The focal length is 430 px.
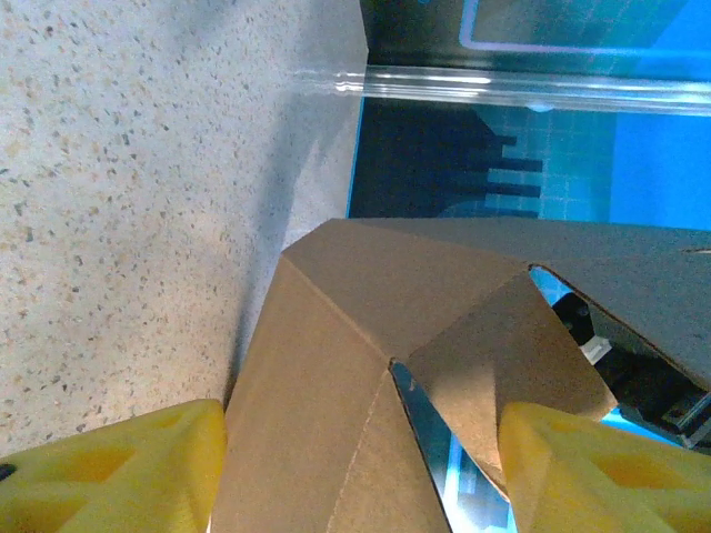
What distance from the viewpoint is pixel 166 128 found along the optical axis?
0.643ft

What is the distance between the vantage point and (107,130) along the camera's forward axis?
0.526 ft

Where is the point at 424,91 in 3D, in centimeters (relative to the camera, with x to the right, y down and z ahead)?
(11.7, -29.4, 72.7)

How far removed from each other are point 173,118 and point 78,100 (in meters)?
0.057

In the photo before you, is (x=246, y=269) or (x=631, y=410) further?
(x=246, y=269)

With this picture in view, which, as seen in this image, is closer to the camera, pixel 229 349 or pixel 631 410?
pixel 631 410

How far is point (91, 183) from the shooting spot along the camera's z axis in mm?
156

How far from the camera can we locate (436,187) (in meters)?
0.721

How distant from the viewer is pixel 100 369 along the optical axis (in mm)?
172

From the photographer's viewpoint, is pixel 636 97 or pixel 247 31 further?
pixel 636 97

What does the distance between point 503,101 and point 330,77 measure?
0.366 metres

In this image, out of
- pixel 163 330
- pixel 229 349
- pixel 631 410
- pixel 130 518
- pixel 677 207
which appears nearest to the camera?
pixel 130 518

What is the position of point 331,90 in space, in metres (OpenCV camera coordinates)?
(-0.027, -0.198, 0.487)

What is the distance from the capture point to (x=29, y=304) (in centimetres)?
13.6

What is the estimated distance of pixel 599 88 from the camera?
0.674 meters

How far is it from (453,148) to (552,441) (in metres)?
0.707

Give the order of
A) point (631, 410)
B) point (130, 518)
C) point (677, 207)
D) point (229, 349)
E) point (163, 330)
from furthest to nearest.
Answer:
1. point (677, 207)
2. point (229, 349)
3. point (631, 410)
4. point (163, 330)
5. point (130, 518)

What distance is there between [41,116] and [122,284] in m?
0.071

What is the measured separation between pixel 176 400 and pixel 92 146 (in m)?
0.139

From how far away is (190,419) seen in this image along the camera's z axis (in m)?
0.079

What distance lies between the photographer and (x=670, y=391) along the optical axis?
0.780 ft

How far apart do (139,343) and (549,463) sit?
181mm

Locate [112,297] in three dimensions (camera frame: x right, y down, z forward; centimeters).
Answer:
(-9.8, 1.3, 17.4)
